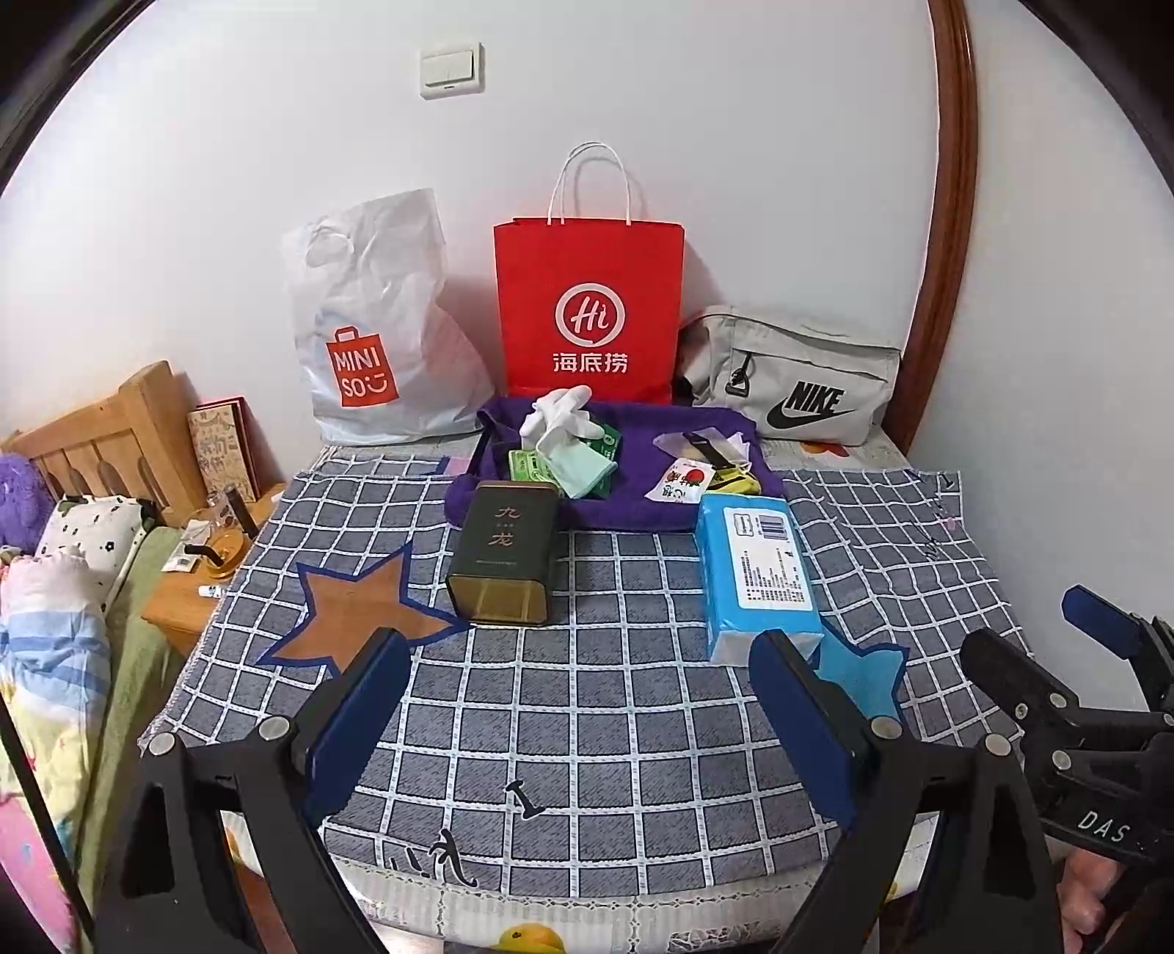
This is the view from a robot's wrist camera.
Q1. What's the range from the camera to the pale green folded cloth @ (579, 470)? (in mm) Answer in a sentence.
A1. The distance from the camera to the pale green folded cloth @ (579, 470) is 478 millimeters.

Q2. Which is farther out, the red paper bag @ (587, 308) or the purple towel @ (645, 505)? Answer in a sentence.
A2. Checking the red paper bag @ (587, 308) against the purple towel @ (645, 505), the farther from the camera turns out to be the red paper bag.

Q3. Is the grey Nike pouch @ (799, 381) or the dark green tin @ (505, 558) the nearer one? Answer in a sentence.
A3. The grey Nike pouch @ (799, 381) and the dark green tin @ (505, 558) differ in depth, and the closer of them is the dark green tin.

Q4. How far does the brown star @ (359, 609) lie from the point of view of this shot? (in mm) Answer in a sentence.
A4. From where the picture was taken, the brown star @ (359, 609) is about 370 millimeters away.

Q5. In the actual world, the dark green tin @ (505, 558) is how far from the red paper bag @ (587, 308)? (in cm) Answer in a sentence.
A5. The straight-line distance between the dark green tin @ (505, 558) and the red paper bag @ (587, 308) is 33.7 centimeters.

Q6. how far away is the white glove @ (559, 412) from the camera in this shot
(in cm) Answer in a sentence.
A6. In camera coordinates, the white glove @ (559, 412) has a depth of 49.5 centimeters.

